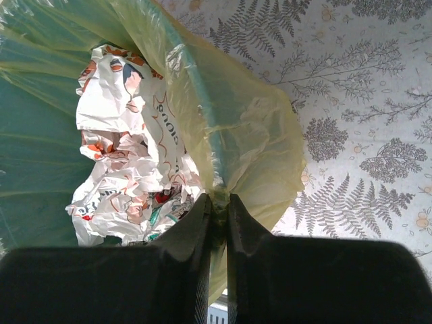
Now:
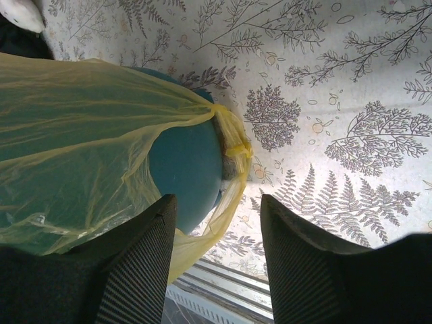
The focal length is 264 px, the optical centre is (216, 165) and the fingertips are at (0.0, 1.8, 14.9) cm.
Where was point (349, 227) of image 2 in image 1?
[368, 219]
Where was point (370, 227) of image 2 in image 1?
[382, 218]
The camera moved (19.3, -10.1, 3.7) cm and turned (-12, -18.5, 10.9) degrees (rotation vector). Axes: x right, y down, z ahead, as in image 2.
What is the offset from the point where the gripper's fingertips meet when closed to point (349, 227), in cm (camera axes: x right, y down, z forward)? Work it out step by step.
Same point in image 1: (368, 219)
Lens distortion: small
With the camera's turn undone = (368, 219) rotated by (12, 18.5, -10.9) degrees = (515, 123)
Disparity in x = 515 - 349 = 166 px
Pixels from centre = 515 - 216 = 299 px
Depth = (focal length * move right - pixels from centre * move ahead) / disparity = (264 * 19.3 - 299 * 3.7) / 166 = (5095.2 - 1106.3) / 166 = 3988.9 / 166 = 24.0 cm
Right of the camera ≈ 12.3 cm
Down from the camera ≈ 5.7 cm
Offset = (right, down, depth) - fingertips = (12.3, 5.7, 24.0) - (0.0, 1.8, 14.9) = (12.3, 3.9, 9.1) cm
Between the fingers? no
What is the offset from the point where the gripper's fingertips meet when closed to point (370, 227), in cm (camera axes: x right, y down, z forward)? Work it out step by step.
Same point in image 1: (382, 218)
Lens distortion: small
With the camera's turn undone = (382, 218) rotated by (12, 18.5, -10.9) degrees = (540, 117)
Disparity in x = 540 - 370 = 170 px
Pixels from centre = 540 - 216 = 324 px
Depth = (focal length * move right - pixels from centre * move ahead) / disparity = (264 * 19.3 - 324 * 3.7) / 170 = (5095.2 - 1198.8) / 170 = 3896.4 / 170 = 22.9 cm
Right of the camera ≈ 13.6 cm
Down from the camera ≈ 5.4 cm
Offset = (right, down, depth) - fingertips = (13.6, 5.4, 22.9) - (0.0, 1.8, 14.9) = (13.6, 3.6, 8.0) cm
Between the fingers? no
